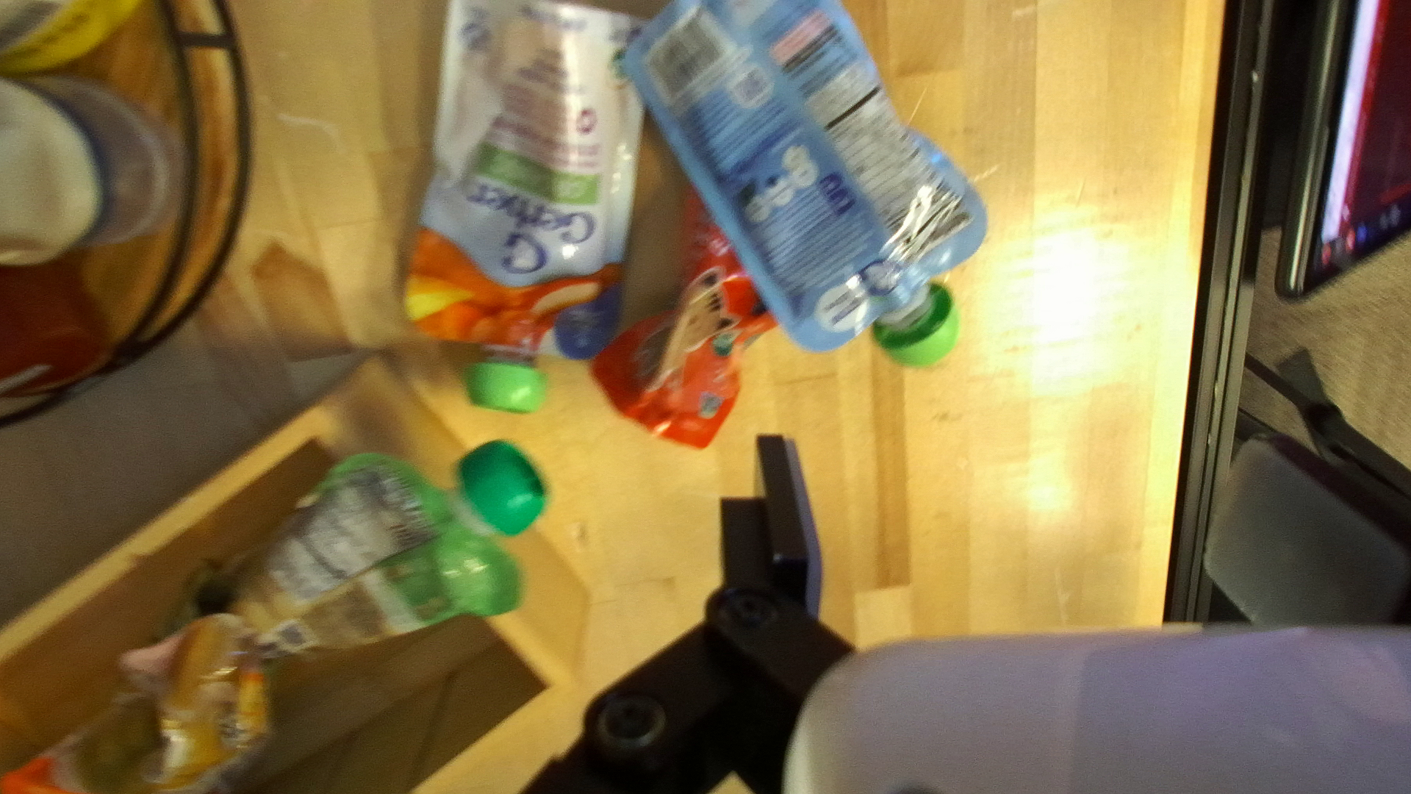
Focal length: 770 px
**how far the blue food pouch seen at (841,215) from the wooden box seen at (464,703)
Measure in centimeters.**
Around 25.2 cm

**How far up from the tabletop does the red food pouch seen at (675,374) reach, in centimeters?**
Around 4.9 cm

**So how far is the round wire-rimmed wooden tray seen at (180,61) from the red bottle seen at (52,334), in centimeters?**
Around 9.7 cm

